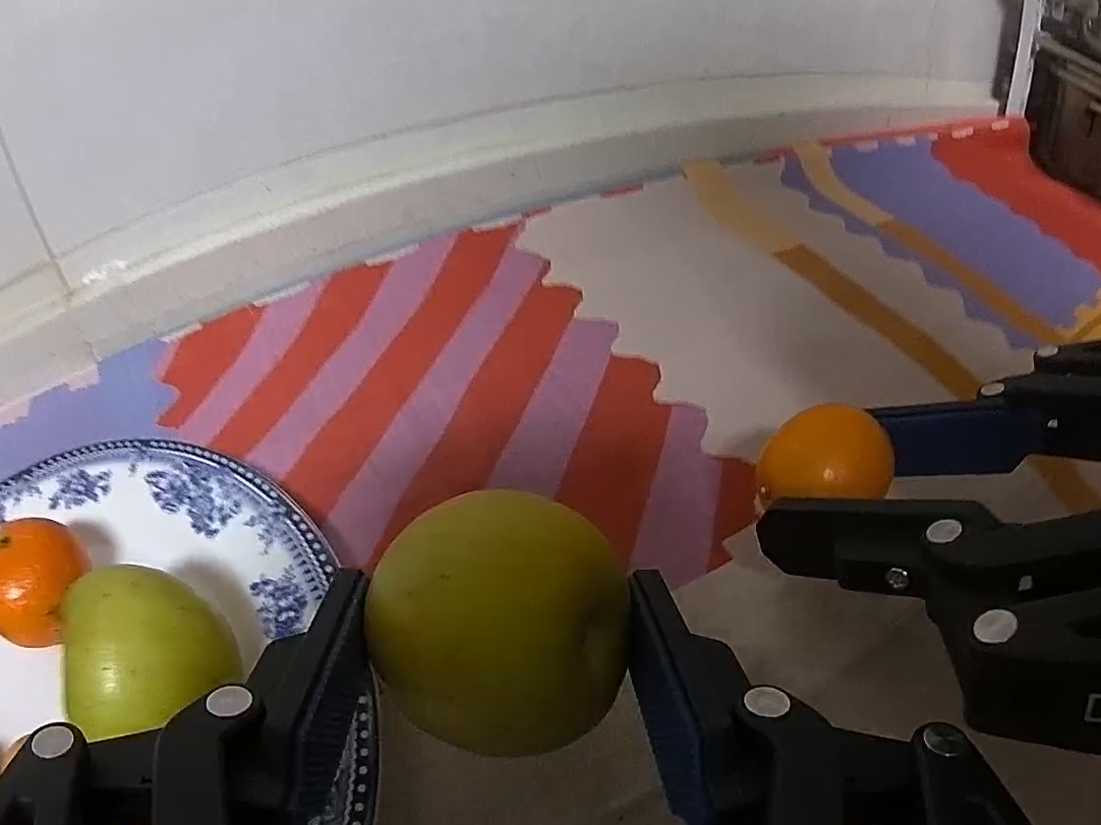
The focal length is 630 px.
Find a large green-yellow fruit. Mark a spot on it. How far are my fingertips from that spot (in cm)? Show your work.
Where the fingertips would meet: at (495, 588), depth: about 13.1 cm
Large green-yellow fruit: at (495, 622), depth: about 9.2 cm
Forward = object depth - fingertip depth = 9.2 - 13.1 = -3.9 cm
Right of the fingertips: about 0.0 cm
Down from the fingertips: about -0.5 cm
Straight-line distance = sqrt(forward^2 + right^2 + down^2) = sqrt((-3.9)^2 + 0.0^2 + (-0.5)^2) = 3.9 cm
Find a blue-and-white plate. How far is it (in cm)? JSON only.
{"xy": [178, 507], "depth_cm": 18.2}
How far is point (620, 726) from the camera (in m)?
0.133
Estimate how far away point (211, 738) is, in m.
0.065
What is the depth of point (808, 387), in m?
0.205
